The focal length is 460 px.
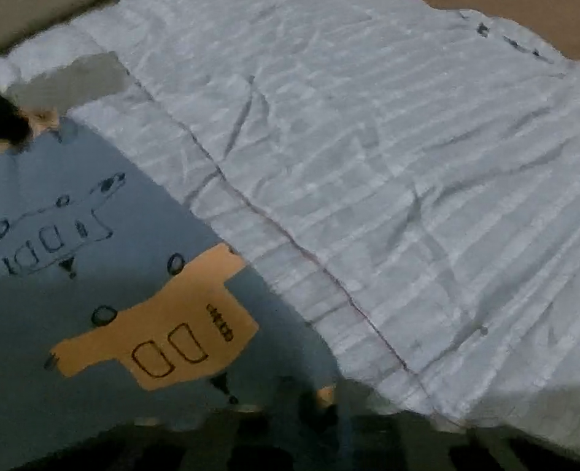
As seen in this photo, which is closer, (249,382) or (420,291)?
(249,382)

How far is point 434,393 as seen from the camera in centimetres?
15.1

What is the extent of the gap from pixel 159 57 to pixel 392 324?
11.41 inches

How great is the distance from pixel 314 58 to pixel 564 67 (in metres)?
0.22

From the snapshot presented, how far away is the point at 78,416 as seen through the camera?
0.414ft

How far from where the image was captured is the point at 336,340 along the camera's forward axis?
16.9 cm

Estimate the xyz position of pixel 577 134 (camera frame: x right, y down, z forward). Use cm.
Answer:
(18.8, -7.2, 25.5)

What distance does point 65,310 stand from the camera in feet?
0.51

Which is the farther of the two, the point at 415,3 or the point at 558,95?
the point at 415,3

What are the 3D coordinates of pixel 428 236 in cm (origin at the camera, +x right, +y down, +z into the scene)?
(6.3, 0.0, 20.2)

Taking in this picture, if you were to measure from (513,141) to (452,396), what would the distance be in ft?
0.56

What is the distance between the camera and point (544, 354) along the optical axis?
15.5 centimetres

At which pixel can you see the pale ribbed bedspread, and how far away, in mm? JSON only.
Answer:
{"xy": [435, 154], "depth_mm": 242}

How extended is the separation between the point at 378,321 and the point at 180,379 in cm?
7.9

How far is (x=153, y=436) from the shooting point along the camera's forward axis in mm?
78

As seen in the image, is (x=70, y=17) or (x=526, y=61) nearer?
(x=526, y=61)

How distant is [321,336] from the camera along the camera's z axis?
168 mm

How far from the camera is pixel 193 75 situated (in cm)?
31.7
